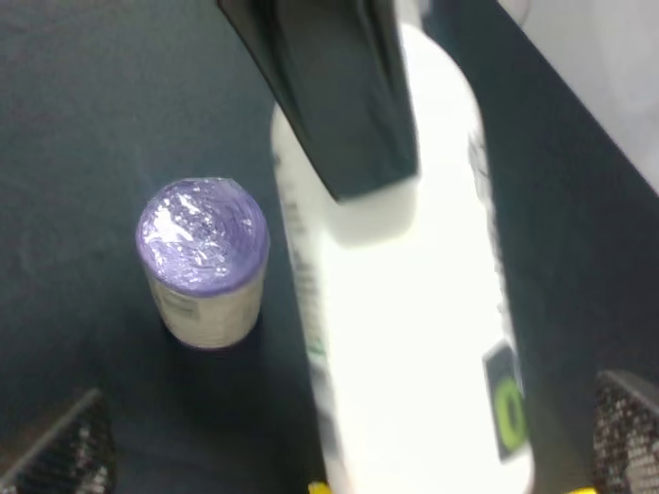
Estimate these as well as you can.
Operator: Please report the distance between the lens and the bottle located at <412, 308>. Measure in cm. No need to be exact.
Robot: The range from the camera to the bottle located at <412, 308> is 15 centimetres.
Operator: Tell me the distance from the viewpoint to the spot at pixel <574, 25>. Measure in cm. No need to be exact.
Robot: The spot at pixel <574, 25> has a depth from the camera of 53 centimetres.
Operator: Need to know how much deeper the spot at pixel <516, 83> is than the spot at pixel <43, 153>. Measure in cm. No need to be exact.
Robot: How much farther the spot at pixel <516, 83> is than the spot at pixel <43, 153> from the camera: 11 centimetres.
Operator: Checking: how far is the spot at pixel <298, 451> from my camera right now, in cm? No need to be exact.
Robot: The picture puts the spot at pixel <298, 451> at a depth of 39 centimetres.
Operator: which one closer to camera, the spot at pixel <223, 468> or the spot at pixel <167, 173>?
Robot: Between the spot at pixel <223, 468> and the spot at pixel <167, 173>, the one that comes first in depth is the spot at pixel <223, 468>.
Operator: If I'm looking through this camera, how far away is the spot at pixel <553, 177>, in cm? No need to be exact.
Robot: The spot at pixel <553, 177> lies at roughly 51 centimetres from the camera.
